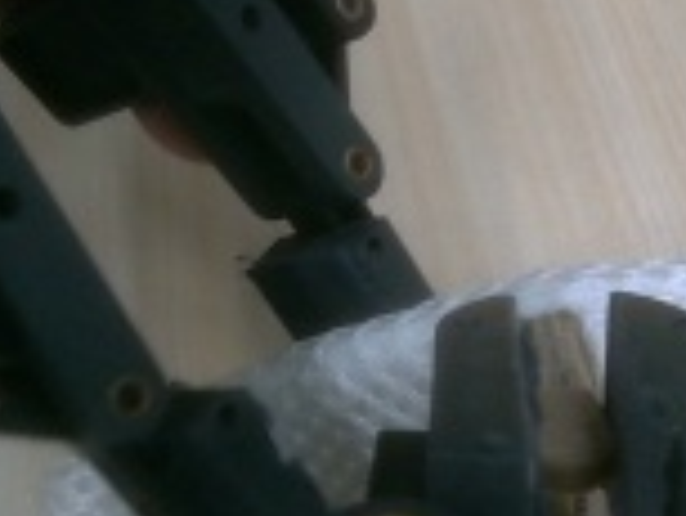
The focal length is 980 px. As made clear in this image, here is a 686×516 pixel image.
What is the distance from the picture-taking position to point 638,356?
81 millimetres

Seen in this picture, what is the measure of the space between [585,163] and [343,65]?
0.176 ft

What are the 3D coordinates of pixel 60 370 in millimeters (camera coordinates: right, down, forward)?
(-30, 12, 108)

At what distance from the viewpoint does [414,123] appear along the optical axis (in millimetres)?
190

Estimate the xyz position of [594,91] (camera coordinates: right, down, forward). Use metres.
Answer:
(0.049, -0.032, 0.187)

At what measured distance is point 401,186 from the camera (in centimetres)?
18.5

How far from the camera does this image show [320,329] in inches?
5.94

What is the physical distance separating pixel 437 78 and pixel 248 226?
0.047m

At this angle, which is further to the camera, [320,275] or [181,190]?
[181,190]

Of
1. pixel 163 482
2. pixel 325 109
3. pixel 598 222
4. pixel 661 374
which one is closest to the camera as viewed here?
pixel 661 374

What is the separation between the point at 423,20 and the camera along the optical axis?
0.200m

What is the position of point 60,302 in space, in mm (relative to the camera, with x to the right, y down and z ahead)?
(-30, 5, 109)

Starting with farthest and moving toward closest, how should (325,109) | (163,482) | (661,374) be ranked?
1. (325,109)
2. (163,482)
3. (661,374)

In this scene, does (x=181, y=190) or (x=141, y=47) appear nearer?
(x=141, y=47)

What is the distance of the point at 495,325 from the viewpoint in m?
0.092

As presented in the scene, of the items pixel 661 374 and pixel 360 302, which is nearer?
pixel 661 374

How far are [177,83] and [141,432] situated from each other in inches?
2.17

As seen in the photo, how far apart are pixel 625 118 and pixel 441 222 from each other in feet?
0.135

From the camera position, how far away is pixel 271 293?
0.156 meters

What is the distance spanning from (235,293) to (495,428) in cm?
11.2

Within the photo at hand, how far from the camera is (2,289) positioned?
10.6 centimetres

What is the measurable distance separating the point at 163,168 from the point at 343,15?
5.8 centimetres

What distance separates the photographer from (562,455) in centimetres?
8.8
